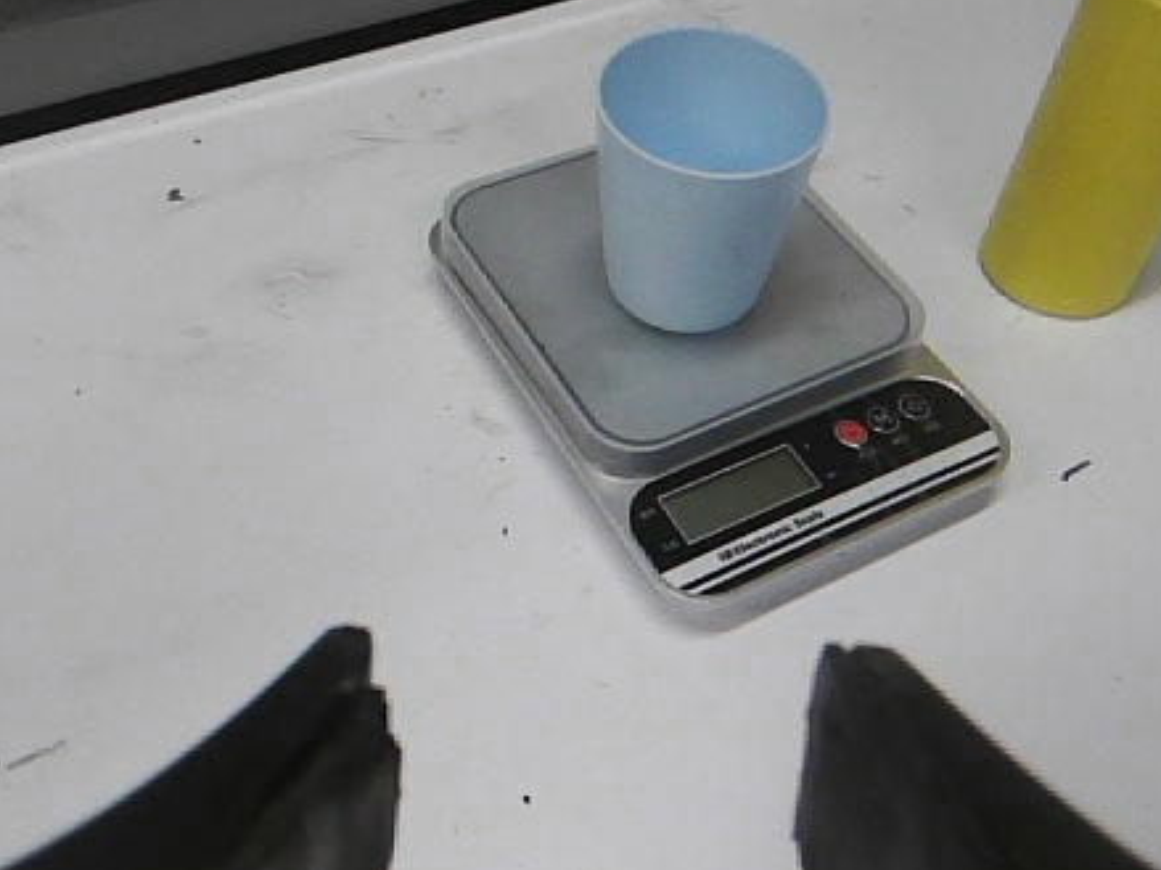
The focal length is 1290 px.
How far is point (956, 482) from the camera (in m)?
0.447
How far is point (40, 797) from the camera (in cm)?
37.3
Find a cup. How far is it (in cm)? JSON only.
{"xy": [715, 117], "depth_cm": 45.1}
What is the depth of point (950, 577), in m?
0.447
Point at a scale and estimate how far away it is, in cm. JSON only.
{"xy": [778, 448], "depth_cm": 44.9}
